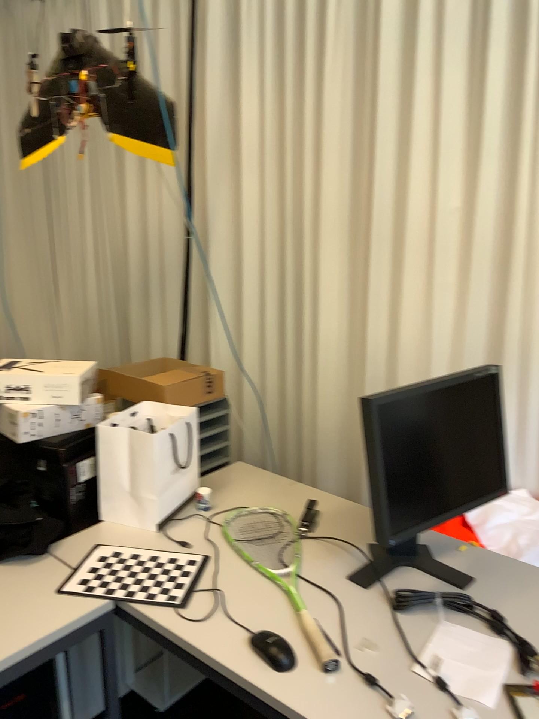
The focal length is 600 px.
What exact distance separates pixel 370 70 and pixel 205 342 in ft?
4.05

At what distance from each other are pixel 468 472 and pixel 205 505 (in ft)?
2.67

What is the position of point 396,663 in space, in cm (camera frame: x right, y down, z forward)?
(26, 63, 122)

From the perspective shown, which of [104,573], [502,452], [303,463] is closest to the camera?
[104,573]

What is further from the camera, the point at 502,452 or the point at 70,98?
the point at 502,452

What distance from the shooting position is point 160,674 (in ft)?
6.59

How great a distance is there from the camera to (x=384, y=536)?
55.0 inches

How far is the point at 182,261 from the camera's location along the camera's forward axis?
2572 mm

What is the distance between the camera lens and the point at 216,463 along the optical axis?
7.18 ft

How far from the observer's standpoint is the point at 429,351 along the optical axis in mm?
1970

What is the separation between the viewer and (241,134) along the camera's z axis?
2.27 meters

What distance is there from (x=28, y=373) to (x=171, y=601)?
2.68 ft

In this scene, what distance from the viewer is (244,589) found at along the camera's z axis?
1456 millimetres

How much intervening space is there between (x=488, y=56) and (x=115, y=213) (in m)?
1.75

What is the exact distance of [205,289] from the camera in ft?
7.99

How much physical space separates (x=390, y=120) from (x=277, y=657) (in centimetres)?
155

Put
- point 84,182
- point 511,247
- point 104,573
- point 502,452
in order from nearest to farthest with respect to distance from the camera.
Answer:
point 104,573
point 511,247
point 502,452
point 84,182

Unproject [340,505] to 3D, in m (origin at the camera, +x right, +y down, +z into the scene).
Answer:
(0.22, 0.48, 1.88)

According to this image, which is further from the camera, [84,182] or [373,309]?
[84,182]

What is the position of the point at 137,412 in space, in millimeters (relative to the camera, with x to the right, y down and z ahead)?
(-415, 194, 1894)

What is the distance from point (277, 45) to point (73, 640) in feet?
6.38

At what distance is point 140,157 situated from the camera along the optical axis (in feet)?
6.11

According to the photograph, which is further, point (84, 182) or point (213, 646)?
point (84, 182)
